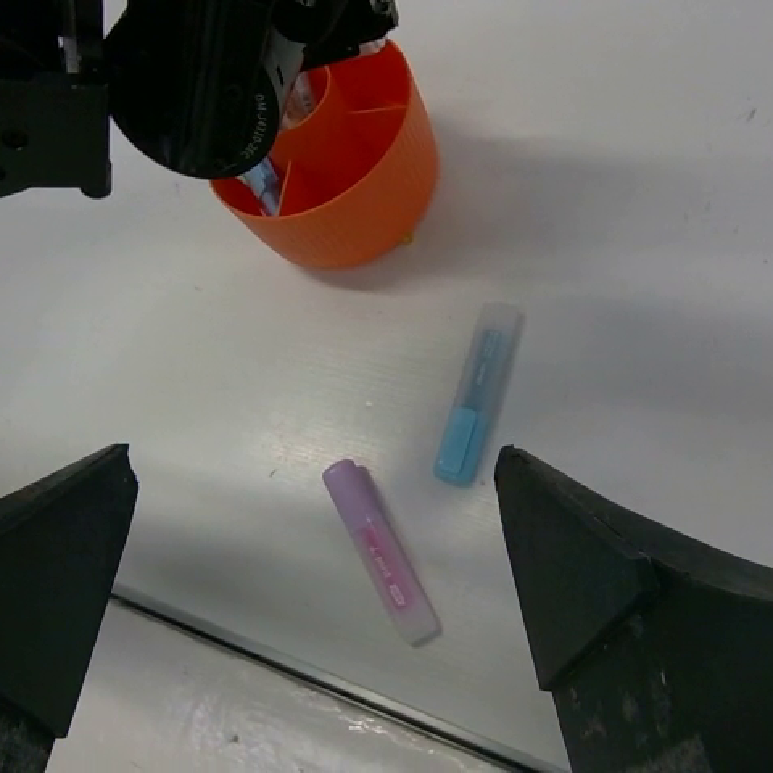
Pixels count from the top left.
Query: Any idea how far the pink marker seen at 350,487 is from the round orange organiser seen at 340,144? Round it.
Result: 9 inches
Query: What is the true length of the pink marker, not its size in pixels? Round it.
Result: 5 inches
Query: width of the pink marker? Round it.
Result: 1 inch
Query: Give me the depth of the round orange organiser. Round it.
Result: 16 inches
